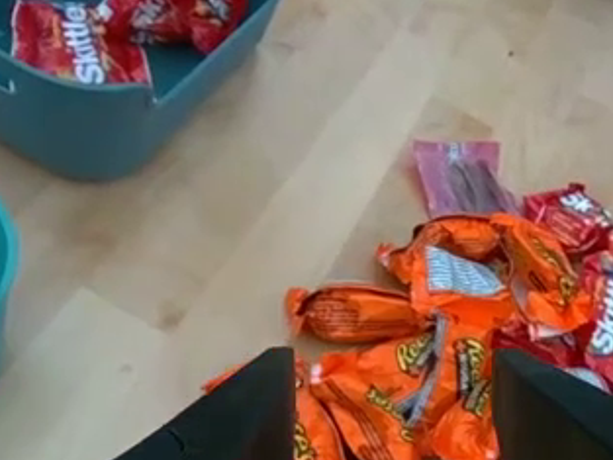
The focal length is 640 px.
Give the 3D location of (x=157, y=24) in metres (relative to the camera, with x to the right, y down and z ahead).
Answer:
(-0.085, -0.117, 0.376)

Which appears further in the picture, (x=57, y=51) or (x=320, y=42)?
(x=320, y=42)

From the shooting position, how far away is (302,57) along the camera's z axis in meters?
0.43

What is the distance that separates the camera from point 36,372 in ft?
0.88

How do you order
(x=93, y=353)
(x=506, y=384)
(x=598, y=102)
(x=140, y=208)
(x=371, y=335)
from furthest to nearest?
(x=598, y=102)
(x=140, y=208)
(x=371, y=335)
(x=93, y=353)
(x=506, y=384)

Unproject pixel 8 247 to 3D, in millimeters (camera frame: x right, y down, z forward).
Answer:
(-96, 6, 210)

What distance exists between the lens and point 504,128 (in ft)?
1.44

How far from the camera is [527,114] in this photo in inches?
17.94

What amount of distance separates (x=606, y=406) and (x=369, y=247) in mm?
271

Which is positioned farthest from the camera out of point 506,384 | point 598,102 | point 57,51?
point 598,102

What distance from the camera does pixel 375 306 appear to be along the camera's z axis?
0.30 meters

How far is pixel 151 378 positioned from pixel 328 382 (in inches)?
3.04

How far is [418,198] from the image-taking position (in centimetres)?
38.0

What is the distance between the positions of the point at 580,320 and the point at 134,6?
296mm

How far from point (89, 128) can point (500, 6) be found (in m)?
0.38

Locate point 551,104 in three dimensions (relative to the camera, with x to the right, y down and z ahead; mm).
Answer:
(183, -93, 469)

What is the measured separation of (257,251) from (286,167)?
0.203ft

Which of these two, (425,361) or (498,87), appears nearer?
(425,361)

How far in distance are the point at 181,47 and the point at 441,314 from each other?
9.04 inches

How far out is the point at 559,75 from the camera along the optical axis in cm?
49.4

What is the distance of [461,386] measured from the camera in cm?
27.5

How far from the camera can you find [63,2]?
39.3 centimetres

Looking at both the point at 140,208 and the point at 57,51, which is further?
the point at 57,51
